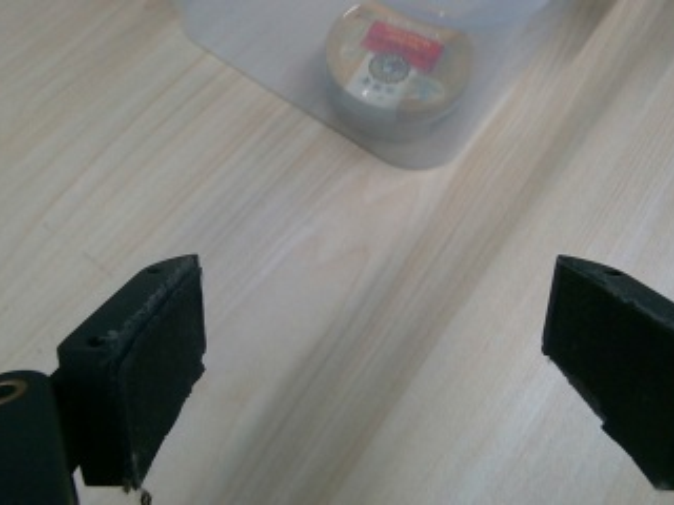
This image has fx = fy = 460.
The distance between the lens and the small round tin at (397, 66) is 8.3 in.
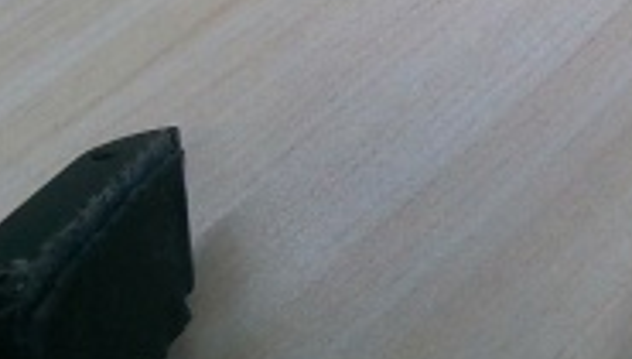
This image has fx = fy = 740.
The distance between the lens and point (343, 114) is 4.5 in.
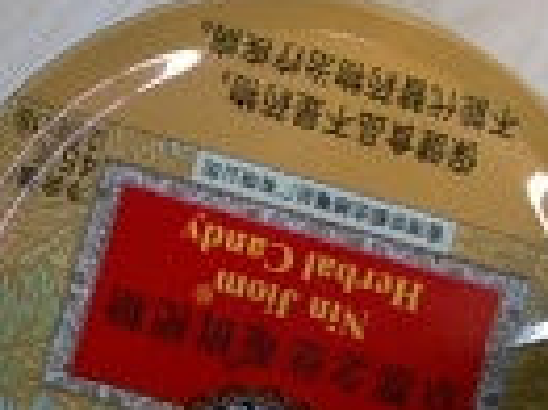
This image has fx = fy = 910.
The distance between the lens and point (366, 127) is 3.2 in.
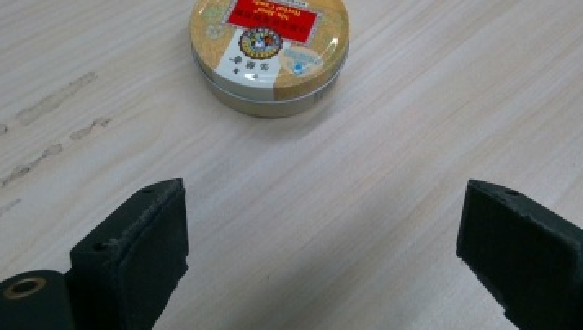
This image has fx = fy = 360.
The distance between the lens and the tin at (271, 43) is 6.0 in.
